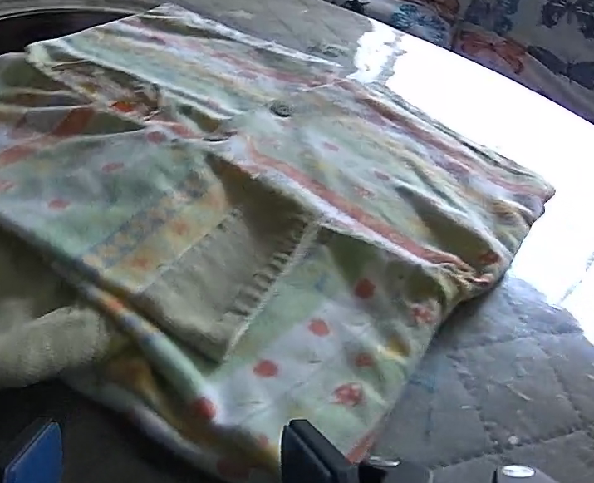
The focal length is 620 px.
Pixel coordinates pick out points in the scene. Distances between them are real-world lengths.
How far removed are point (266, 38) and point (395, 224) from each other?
0.836 feet

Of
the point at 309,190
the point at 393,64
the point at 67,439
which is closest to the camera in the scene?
the point at 67,439

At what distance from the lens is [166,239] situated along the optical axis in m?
0.234

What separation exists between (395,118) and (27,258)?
28.9cm

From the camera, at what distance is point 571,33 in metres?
1.744

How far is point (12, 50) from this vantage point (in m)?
0.385

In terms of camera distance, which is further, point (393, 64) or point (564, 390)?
point (393, 64)

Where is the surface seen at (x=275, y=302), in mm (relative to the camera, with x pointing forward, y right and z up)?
(241, -8, -24)

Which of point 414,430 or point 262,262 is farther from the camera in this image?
point 262,262

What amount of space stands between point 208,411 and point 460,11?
74.91 inches

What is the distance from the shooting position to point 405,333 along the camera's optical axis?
24.1 cm

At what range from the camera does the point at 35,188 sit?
0.784ft

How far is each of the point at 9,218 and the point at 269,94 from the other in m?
0.237

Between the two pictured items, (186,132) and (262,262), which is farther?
(186,132)

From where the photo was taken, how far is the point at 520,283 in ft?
1.048

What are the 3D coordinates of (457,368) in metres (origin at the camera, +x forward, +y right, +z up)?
(0.253, 0.069, -0.052)

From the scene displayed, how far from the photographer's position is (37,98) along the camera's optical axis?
30.4 centimetres

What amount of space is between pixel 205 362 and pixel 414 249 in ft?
0.457

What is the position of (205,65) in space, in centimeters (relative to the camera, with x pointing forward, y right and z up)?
(43.0, -6.2, 12.7)

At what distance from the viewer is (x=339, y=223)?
290mm

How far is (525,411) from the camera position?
0.245 meters

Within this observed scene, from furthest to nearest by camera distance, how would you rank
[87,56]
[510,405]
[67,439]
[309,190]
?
[87,56] → [309,190] → [510,405] → [67,439]

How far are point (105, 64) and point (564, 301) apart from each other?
0.312 meters
